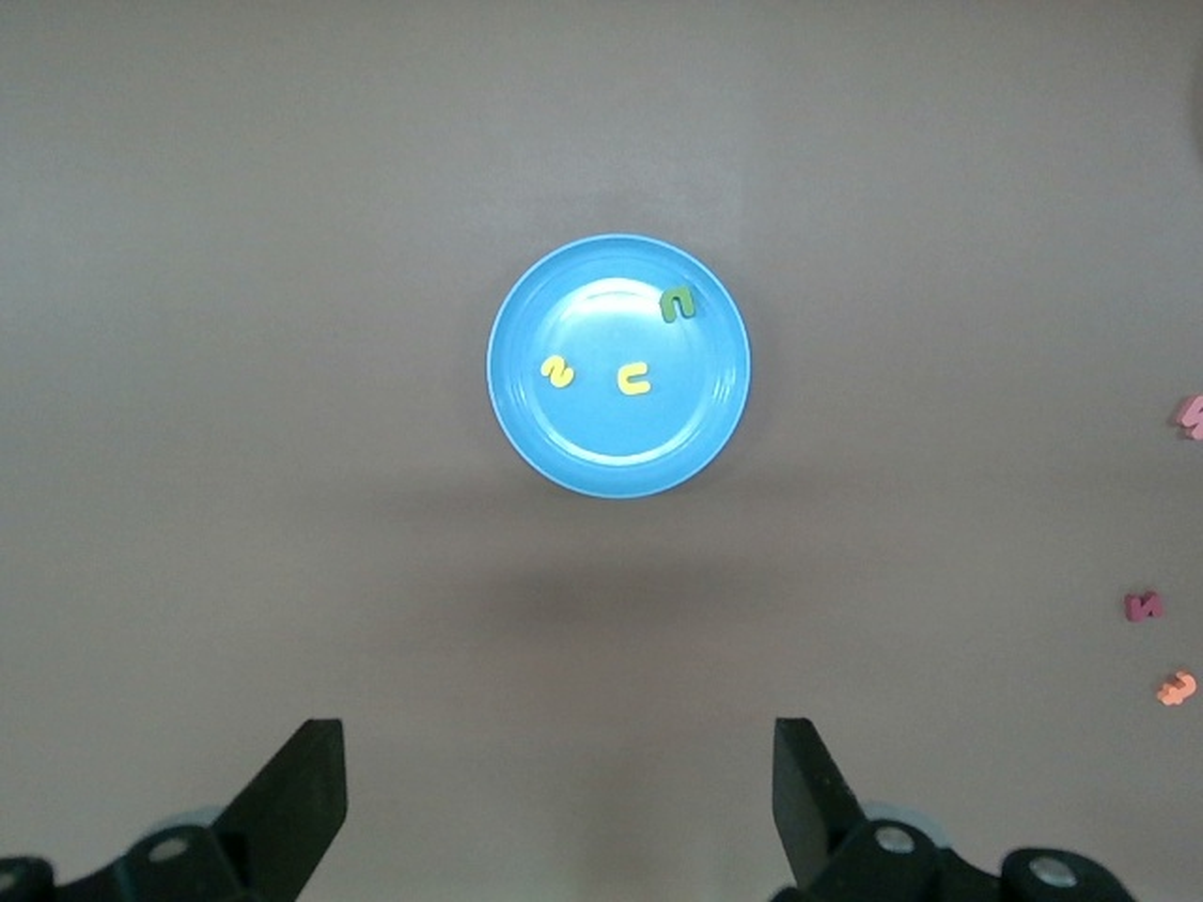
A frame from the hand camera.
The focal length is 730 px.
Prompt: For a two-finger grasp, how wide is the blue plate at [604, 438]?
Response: 19.8 centimetres

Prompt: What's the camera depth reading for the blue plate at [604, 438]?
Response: 57.3 centimetres

